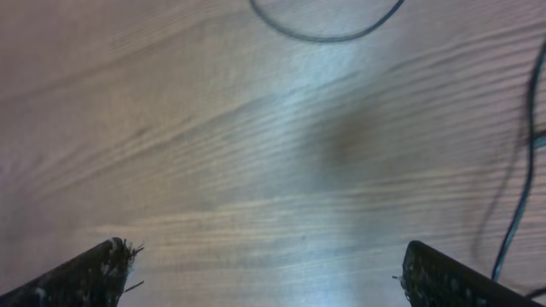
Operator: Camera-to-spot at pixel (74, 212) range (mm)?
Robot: 410 mm
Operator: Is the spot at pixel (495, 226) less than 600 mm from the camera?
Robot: yes
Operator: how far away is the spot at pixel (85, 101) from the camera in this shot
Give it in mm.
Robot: 370 mm
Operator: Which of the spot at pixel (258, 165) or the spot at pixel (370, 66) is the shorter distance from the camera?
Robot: the spot at pixel (370, 66)
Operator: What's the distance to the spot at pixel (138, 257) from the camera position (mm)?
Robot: 399 mm
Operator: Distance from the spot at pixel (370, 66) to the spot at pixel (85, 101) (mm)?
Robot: 364 mm
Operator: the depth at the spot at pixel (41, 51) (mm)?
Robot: 372 mm
